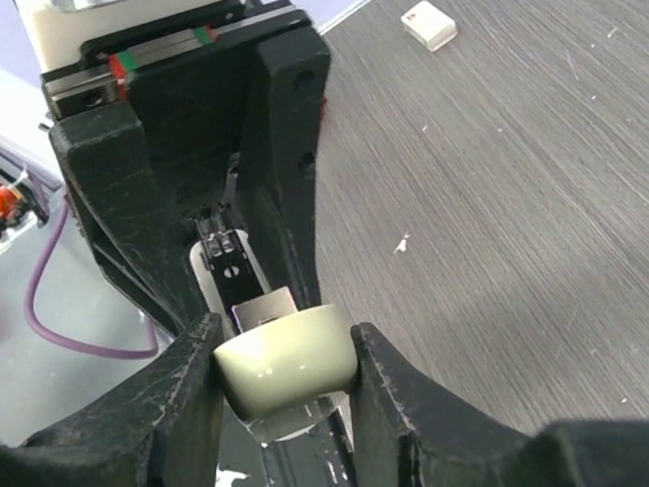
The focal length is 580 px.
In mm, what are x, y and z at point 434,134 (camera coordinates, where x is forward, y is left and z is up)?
(520, -98, 97)

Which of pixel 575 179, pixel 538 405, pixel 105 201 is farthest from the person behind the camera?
pixel 575 179

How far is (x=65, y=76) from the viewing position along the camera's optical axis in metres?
0.156

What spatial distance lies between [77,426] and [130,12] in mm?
120

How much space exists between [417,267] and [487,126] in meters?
0.140

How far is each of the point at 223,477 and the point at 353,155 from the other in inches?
12.16

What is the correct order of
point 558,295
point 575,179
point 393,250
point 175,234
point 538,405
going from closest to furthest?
point 175,234, point 538,405, point 558,295, point 575,179, point 393,250

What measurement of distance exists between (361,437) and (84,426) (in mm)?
60

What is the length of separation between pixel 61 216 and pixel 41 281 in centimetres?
9.3

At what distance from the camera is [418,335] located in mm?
430

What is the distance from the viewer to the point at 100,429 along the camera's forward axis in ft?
0.243

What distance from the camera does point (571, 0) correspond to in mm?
520

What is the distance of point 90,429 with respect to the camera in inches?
2.91

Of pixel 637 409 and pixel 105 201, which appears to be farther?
pixel 637 409

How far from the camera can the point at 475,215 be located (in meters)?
0.458

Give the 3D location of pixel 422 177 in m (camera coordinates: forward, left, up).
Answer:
(0.503, -0.084, 0.057)

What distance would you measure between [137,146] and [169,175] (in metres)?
0.043

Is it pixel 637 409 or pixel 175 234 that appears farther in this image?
pixel 637 409

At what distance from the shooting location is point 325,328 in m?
0.111

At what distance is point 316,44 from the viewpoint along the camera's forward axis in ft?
0.555

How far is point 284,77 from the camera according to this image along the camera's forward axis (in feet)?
0.548

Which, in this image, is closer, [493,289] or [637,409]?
[637,409]

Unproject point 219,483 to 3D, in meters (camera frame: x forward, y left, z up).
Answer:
(0.441, 0.083, -0.189)
